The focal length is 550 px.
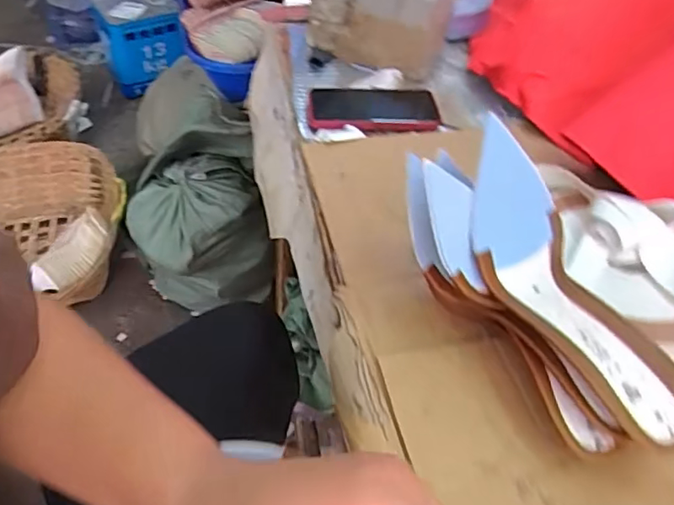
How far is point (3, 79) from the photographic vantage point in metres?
1.813

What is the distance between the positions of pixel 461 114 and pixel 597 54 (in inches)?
6.40

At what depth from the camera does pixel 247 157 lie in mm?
1157

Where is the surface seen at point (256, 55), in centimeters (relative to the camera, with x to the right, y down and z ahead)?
(-15.5, -37.7, 103.6)

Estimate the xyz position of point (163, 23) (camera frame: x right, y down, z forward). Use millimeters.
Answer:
(-617, -811, 1890)

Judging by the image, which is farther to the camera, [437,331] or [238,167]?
[238,167]

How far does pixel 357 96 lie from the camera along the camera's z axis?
709mm

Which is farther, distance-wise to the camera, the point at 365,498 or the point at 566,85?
the point at 566,85

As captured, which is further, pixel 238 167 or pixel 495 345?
pixel 238 167

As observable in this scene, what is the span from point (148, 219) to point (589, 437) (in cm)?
102.1

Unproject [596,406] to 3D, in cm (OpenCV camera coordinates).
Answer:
(17.4, 10.3, 39.0)

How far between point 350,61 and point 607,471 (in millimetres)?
607

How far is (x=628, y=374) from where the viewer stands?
1.252 ft

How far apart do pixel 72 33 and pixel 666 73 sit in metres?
2.300

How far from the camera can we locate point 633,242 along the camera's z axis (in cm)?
49.2

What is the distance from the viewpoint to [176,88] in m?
1.526

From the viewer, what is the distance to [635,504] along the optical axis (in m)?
0.384

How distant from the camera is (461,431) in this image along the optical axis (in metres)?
0.416

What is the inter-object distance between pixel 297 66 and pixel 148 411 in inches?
24.60

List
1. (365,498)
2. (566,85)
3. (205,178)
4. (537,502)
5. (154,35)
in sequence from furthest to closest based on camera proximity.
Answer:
(154,35), (205,178), (566,85), (537,502), (365,498)

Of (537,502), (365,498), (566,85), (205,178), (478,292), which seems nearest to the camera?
(365,498)

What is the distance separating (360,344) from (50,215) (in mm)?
1391

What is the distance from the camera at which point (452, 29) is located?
32.22 inches
